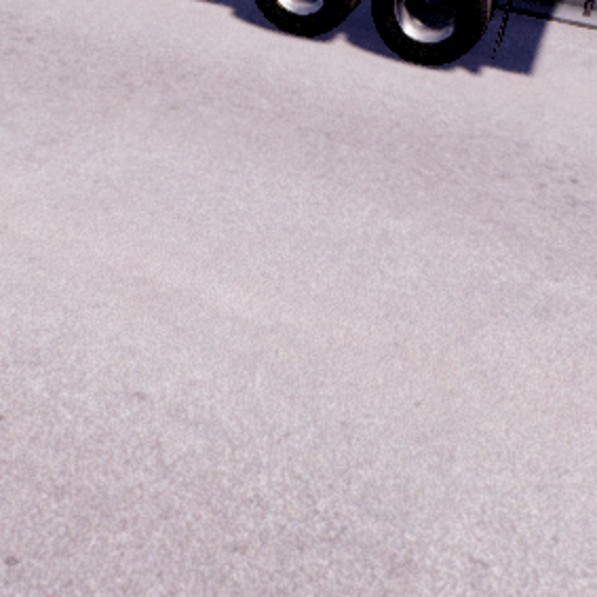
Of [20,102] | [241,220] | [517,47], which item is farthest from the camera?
[517,47]

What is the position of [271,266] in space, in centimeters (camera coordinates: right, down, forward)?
(-16, -21, 422)

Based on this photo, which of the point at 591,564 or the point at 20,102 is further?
the point at 20,102

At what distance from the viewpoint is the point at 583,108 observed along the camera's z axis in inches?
235

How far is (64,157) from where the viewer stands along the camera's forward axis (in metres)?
4.94

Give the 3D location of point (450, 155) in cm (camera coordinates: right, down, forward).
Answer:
(121, -115, 527)

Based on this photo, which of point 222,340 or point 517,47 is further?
point 517,47

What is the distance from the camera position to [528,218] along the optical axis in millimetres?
4736

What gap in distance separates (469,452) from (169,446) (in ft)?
4.78

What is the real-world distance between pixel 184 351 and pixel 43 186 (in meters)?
1.83

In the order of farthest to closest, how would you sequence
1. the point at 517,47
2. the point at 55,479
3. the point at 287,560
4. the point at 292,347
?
the point at 517,47 > the point at 292,347 > the point at 55,479 > the point at 287,560

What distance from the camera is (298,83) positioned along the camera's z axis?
19.6 ft

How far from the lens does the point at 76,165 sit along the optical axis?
4872mm

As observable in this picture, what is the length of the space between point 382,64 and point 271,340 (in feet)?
12.1

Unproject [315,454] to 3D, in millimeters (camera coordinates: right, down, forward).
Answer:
(87, 744, 3293)

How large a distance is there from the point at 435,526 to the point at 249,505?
0.84 m

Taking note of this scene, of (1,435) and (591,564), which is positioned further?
(1,435)

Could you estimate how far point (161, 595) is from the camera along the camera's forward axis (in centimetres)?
280

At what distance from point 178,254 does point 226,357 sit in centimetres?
90

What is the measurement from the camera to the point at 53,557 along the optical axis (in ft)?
9.47

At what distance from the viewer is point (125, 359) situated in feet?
11.9

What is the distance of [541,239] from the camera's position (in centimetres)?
457

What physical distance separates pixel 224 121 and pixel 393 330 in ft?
8.23
